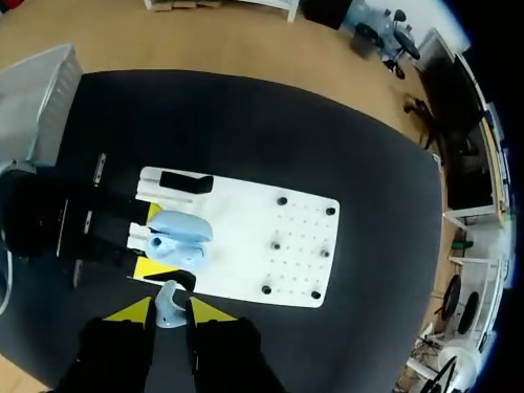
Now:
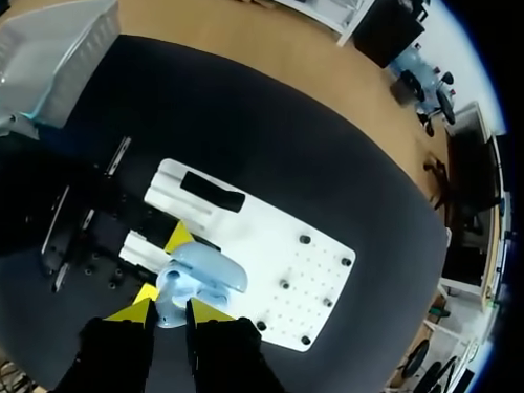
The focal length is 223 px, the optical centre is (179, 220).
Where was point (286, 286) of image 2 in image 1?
[278, 247]
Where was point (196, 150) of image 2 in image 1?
[167, 153]
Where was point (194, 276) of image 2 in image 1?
[172, 238]
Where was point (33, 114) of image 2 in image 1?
[28, 157]
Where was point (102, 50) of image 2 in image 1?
[71, 92]
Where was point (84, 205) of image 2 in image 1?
[82, 208]
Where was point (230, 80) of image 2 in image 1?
[181, 88]
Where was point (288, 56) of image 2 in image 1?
[244, 48]
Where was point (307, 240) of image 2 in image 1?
[285, 201]
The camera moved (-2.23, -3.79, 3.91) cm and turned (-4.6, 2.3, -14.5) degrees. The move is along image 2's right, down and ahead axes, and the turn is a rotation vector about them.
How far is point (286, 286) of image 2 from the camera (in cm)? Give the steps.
Same point in image 1: (278, 247)
Lens distortion: too large to triangulate
Estimated depth ~ 23.9 cm
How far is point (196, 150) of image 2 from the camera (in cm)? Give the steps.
Same point in image 1: (167, 153)
Lens distortion: small
With the camera's turn undone = (167, 153) rotated by (4.6, -2.3, 14.5) degrees = (178, 131)
Parallax in y = 131 - 150 = -19 px
Pixels from centre = 131 - 220 = -89 px
Depth = (focal length * move down - pixels from centre * move ahead) / parallax = (223 * (-3.79) - (-89) * 3.91) / (-19) = (-845.17 - (-347.99)) / (-19) = -497.18 / (-19) = 26.2 cm
